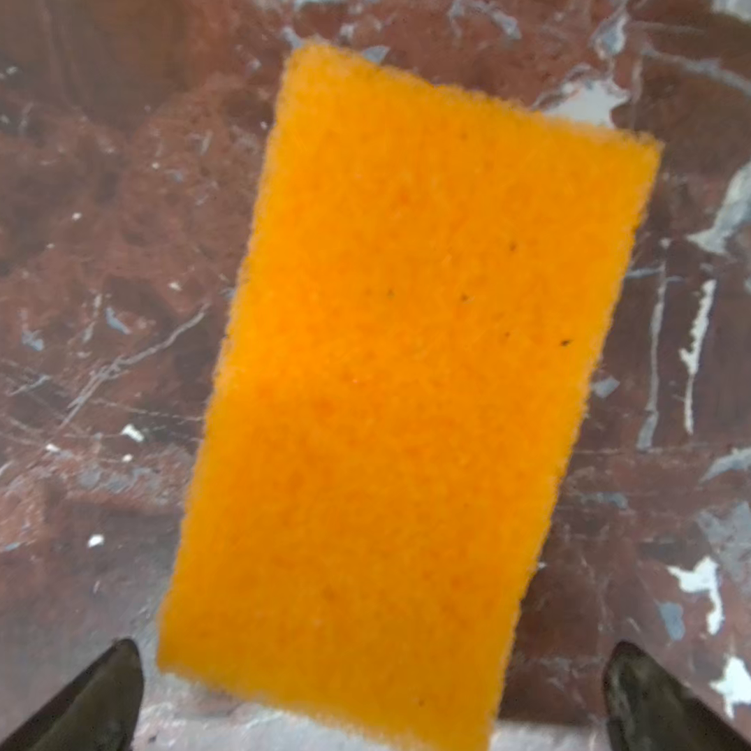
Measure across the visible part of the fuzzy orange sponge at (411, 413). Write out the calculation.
Physical size ~ 6.9 cm
Edge pixels: (221, 358), (566, 458)
Size in the image = sqrt((566 - 221)**2 + (458 - 358)**2) = 359 px
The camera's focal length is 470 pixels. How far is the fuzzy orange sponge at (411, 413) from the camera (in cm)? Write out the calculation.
Distance from the camera = focal length * physical size / size in the image = 470 * 6.9 / 359 = 9.0 cm
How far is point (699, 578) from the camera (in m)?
0.107
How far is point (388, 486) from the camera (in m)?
0.092
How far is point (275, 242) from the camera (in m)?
0.090
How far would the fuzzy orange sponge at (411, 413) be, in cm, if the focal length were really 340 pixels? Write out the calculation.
Distance from the camera = focal length * physical size / size in the image = 340 * 6.9 / 359 = 6.5 cm
